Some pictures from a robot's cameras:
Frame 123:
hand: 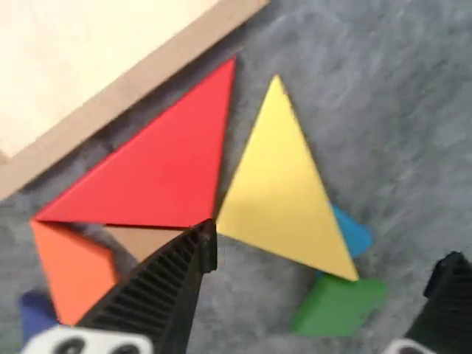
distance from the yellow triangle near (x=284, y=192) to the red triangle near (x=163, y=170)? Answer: 5.1 cm
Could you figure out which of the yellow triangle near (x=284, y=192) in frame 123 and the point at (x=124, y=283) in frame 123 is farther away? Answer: The yellow triangle near (x=284, y=192) in frame 123
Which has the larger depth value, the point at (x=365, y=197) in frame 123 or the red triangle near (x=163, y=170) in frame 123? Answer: The point at (x=365, y=197) in frame 123
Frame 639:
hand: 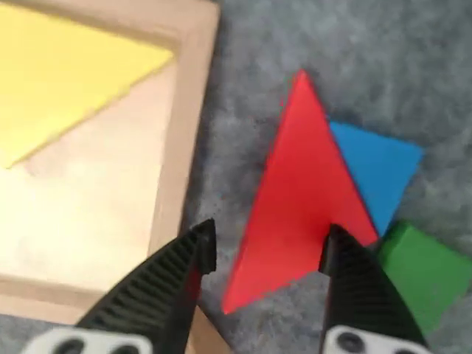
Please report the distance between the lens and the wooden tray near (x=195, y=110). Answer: 10.6 cm
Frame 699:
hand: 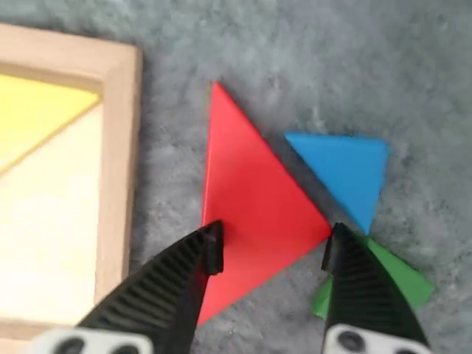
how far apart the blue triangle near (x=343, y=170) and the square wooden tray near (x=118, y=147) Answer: 7.5 cm
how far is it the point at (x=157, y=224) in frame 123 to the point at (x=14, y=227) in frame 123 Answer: 5.9 cm
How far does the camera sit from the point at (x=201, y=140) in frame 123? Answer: 12.9 cm
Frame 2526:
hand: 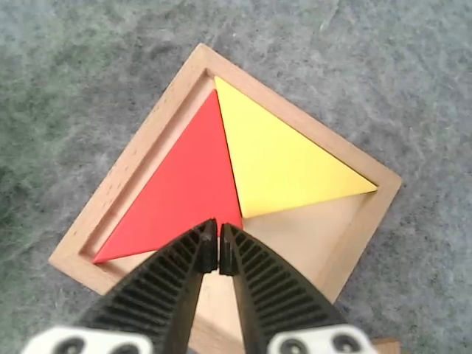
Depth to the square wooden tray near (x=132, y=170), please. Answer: 15.4 cm
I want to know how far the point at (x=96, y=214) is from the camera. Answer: 15.0 cm
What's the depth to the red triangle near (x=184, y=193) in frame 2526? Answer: 15.4 cm
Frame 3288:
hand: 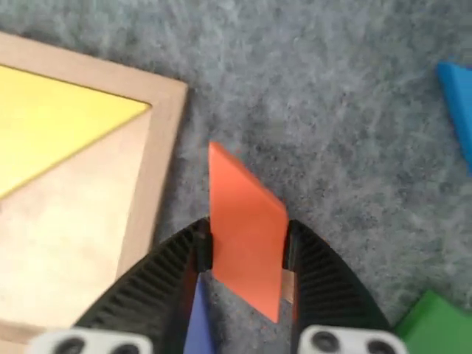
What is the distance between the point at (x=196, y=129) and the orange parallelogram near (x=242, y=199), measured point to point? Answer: 3.4 cm
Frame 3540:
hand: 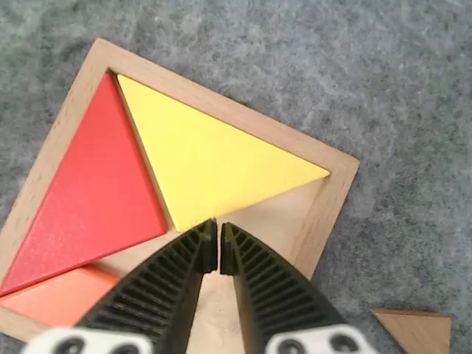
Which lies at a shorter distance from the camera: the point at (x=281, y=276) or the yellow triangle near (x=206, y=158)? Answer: The point at (x=281, y=276)
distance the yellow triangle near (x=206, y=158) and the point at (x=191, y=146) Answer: 0.8 cm
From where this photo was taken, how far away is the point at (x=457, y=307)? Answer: 15.3 cm
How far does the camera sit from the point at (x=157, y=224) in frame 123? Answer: 13.9 cm
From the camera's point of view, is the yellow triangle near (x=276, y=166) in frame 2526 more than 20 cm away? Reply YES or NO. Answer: NO
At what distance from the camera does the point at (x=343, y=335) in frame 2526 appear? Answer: 7.6 cm
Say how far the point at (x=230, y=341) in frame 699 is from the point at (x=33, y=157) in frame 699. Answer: 10.6 cm
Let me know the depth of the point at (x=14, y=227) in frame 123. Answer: 13.9 cm
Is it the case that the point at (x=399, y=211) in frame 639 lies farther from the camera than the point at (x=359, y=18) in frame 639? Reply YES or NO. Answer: YES
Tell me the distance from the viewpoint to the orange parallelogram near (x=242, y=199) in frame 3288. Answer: 10.8 cm
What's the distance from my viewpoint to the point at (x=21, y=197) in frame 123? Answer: 13.5 cm
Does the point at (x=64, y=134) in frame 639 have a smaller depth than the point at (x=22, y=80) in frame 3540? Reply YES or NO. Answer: YES
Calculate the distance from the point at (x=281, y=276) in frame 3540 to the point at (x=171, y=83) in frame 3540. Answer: 8.8 cm
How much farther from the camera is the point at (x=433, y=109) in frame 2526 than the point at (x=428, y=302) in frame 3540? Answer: 2.8 cm
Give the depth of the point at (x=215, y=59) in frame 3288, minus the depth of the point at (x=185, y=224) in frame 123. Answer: -2.2 cm
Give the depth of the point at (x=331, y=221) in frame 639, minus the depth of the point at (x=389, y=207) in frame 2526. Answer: -5.8 cm
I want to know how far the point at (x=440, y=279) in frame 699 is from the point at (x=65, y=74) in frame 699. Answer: 15.5 cm
